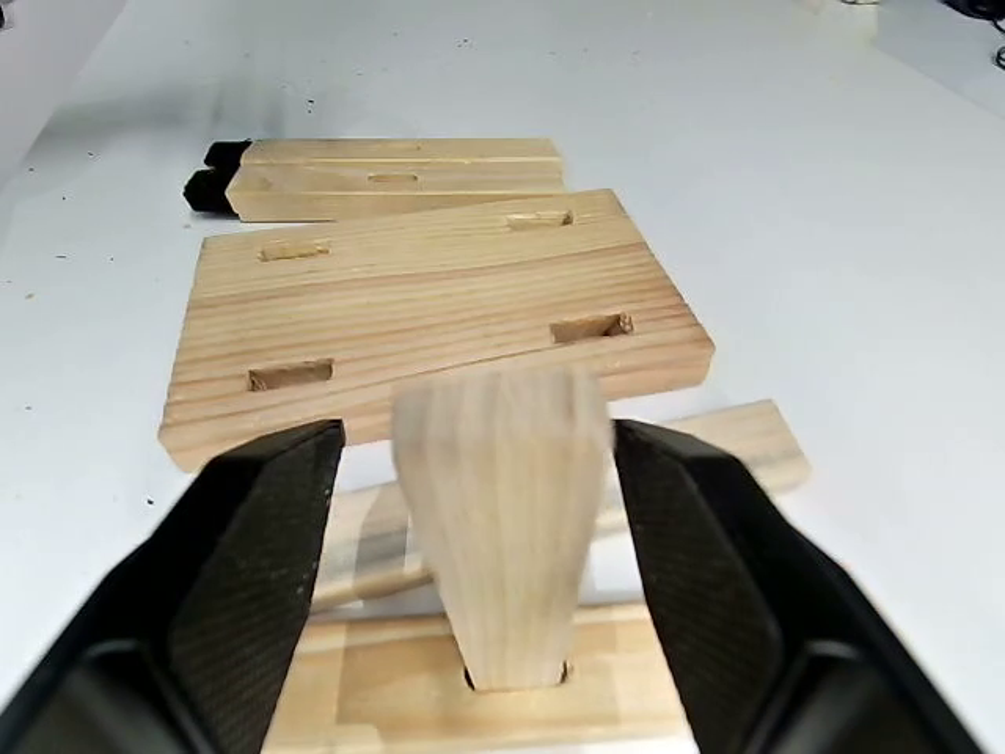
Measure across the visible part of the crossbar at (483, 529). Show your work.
True size ≈ 3.4 cm
Edge pixels: (413, 531), (594, 527)
Size in pixels = √((594 − 413)² + (531 − 527)²) = 181 px
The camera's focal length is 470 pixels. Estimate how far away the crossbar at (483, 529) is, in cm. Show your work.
Distance = focal length × true size ÷ size in pixels = 470 × 3.4 ÷ 181 = 8.8 cm
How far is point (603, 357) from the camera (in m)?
0.206
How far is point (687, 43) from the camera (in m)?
0.474
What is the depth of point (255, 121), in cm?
37.7
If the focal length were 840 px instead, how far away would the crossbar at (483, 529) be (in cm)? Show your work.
Distance = focal length × true size ÷ size in pixels = 840 × 3.4 ÷ 181 = 15.8 cm
